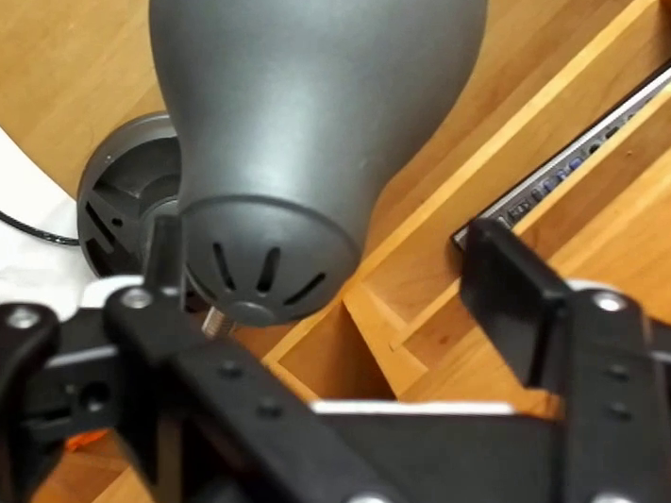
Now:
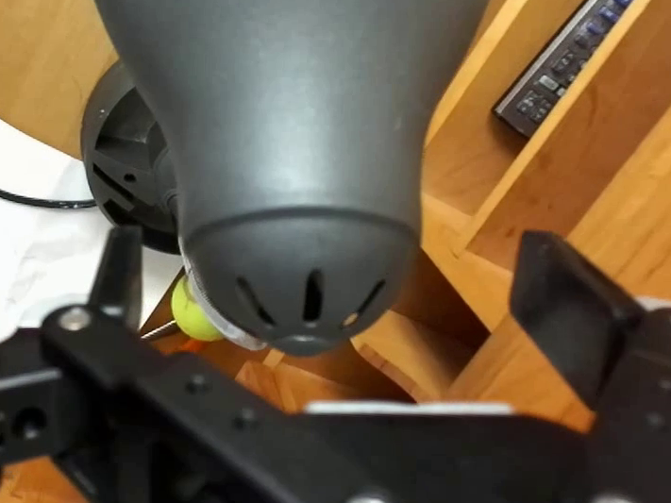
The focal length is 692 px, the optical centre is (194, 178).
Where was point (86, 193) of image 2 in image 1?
[71, 231]
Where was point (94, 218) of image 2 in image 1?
[72, 255]
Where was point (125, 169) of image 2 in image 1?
[114, 213]
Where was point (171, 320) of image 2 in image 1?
hidden
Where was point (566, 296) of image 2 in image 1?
on the gripper
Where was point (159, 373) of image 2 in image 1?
on the gripper
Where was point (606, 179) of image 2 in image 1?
hidden
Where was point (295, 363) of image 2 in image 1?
hidden
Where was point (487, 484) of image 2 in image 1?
on the gripper
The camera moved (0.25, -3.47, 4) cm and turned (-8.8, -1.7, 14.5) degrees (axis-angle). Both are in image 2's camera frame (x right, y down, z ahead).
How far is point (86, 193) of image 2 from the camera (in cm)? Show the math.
In image 1: (71, 231)
Lens distortion: small
Without the rotation = (71, 231) rotated by (8.8, 1.7, -14.5) degrees = (96, 152)
Parallax in y = 152 - 193 = -41 px
Pixels from centre = 152 - 178 = -26 px
Depth = (focal length * move down - pixels from centre * move ahead) / parallax = (692 * (-3.47) - (-26) * 4) / (-41) = (-2401.24 - (-104)) / (-41) = -2297.24 / (-41) = 56.0 cm
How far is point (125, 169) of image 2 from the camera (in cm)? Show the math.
In image 1: (114, 213)
Lens distortion: small
Without the rotation = (114, 213) rotated by (8.8, 1.7, -14.5) degrees = (132, 124)
Parallax in y = 124 - 169 = -45 px
Pixels from centre = 124 - 178 = -54 px
Depth = (focal length * move down - pixels from centre * move ahead) / parallax = (692 * (-3.47) - (-54) * 4) / (-45) = (-2401.24 - (-216)) / (-45) = -2185.24 / (-45) = 48.6 cm
